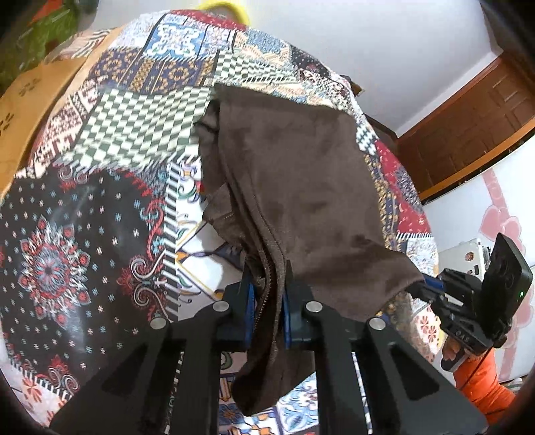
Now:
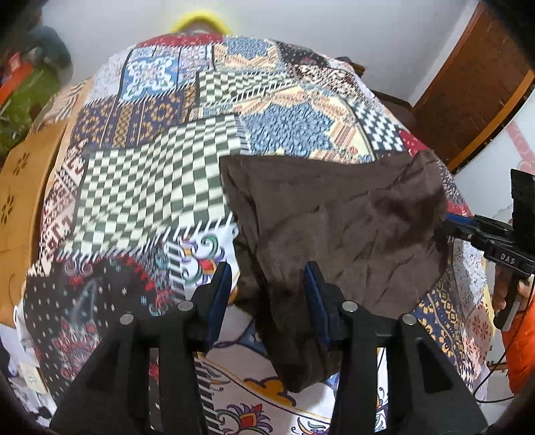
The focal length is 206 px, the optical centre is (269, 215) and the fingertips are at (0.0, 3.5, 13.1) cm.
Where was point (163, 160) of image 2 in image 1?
[175, 108]
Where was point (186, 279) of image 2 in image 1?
[180, 194]
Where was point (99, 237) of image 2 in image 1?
[100, 154]
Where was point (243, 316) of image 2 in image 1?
[218, 236]
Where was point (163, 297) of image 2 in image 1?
[156, 204]
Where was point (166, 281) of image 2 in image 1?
[162, 192]
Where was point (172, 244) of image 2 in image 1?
[174, 165]
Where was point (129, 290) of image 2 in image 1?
[124, 195]
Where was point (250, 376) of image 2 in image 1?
[221, 287]
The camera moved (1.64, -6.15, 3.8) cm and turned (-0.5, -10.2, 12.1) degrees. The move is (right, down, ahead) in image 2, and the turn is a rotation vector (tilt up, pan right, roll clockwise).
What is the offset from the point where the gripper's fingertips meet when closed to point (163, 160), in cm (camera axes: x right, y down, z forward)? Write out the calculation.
Match in image 1: (175, 108)
Lens distortion: too large to triangulate
Depth ≈ 24.2 cm
Right of the camera ≈ -14.1 cm
Down from the camera ≈ -7.3 cm
Offset = (right, down, depth) − fingertips = (-14.1, -7.3, 24.2) − (0.0, 3.5, 13.1) = (-14.1, -10.8, 11.1) cm
Between the fingers? no
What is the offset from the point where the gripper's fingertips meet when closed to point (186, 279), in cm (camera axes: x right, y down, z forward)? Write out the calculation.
Match in image 1: (180, 194)
Lens distortion: too large to triangulate
Depth ≈ 15.8 cm
Right of the camera ≈ -7.0 cm
Down from the camera ≈ 5.4 cm
Offset = (right, down, depth) − fingertips = (-7.0, 5.4, 15.8) − (0.0, 3.5, 13.1) = (-7.0, 1.9, 2.7) cm
Between the fingers? no
